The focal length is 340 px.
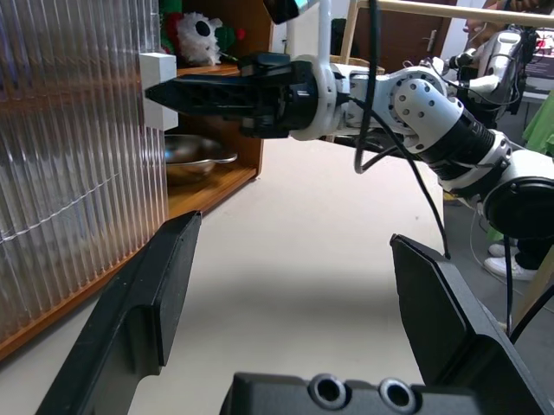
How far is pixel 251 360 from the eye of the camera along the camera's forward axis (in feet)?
0.84

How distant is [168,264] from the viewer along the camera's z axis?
0.08m

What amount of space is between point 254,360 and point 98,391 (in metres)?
0.22

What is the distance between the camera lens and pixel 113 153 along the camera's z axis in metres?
0.25

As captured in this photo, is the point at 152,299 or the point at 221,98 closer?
the point at 152,299

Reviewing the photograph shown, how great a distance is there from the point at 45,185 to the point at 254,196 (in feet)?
0.95

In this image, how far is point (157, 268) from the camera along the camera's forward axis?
0.243 ft

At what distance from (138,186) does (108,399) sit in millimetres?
250

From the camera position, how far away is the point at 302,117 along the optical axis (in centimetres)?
24.4

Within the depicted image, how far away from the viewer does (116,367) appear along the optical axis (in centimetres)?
6.2

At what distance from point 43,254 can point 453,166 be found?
0.33 m

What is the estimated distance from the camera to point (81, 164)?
233 millimetres

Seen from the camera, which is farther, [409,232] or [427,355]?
[409,232]

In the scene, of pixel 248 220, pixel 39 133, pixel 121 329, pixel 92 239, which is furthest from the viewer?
pixel 248 220

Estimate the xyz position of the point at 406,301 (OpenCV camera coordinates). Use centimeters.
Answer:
(3.7, 2.7, 9.7)

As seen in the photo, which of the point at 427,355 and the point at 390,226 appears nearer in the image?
the point at 427,355

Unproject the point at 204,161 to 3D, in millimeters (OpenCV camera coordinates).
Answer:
(-95, -62, 452)

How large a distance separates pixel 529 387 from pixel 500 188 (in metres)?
0.28

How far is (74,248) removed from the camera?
0.820 ft

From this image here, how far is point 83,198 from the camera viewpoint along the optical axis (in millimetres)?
243

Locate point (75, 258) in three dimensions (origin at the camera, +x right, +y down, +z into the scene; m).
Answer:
(-0.151, 0.038, 0.255)

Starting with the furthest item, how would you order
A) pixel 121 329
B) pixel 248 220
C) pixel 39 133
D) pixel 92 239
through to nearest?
pixel 248 220
pixel 92 239
pixel 39 133
pixel 121 329

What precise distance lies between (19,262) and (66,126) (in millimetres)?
93
